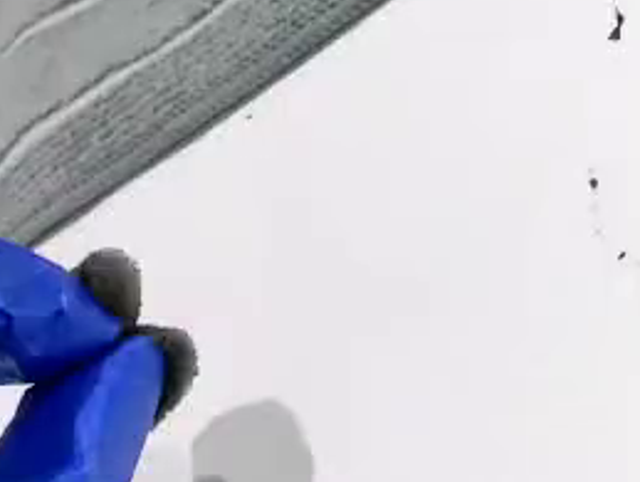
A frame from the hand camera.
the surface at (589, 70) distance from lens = 11 cm
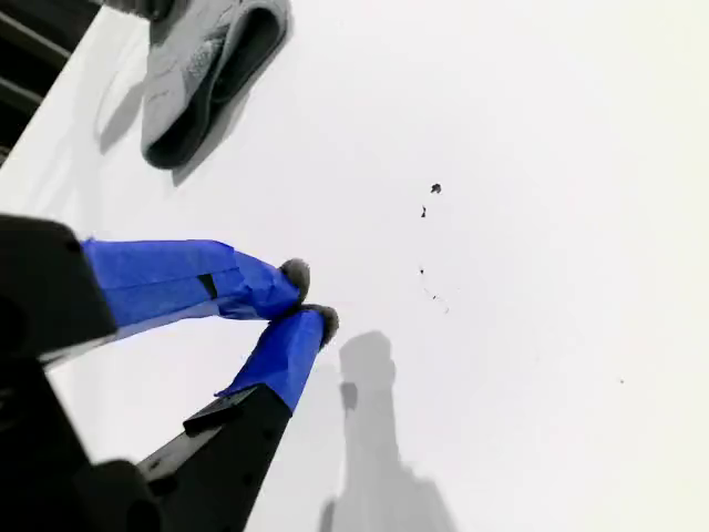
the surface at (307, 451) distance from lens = 14 cm
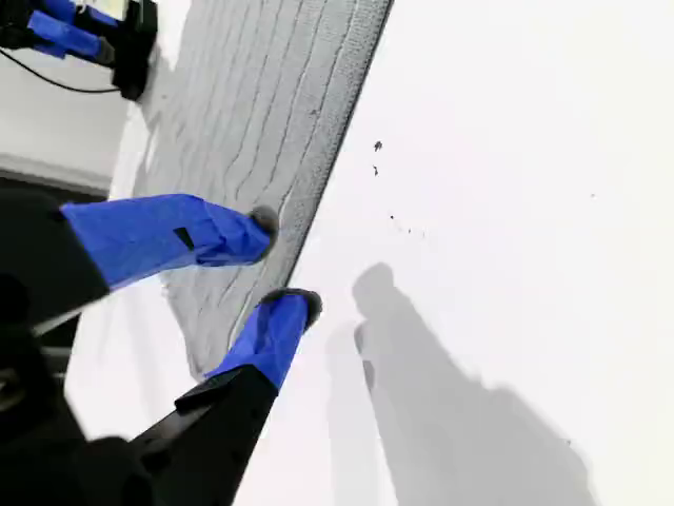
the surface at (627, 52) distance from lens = 10 cm
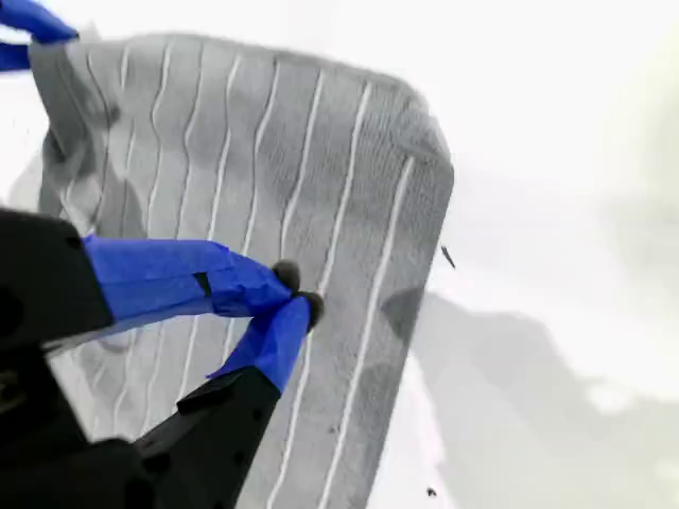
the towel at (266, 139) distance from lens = 20 cm
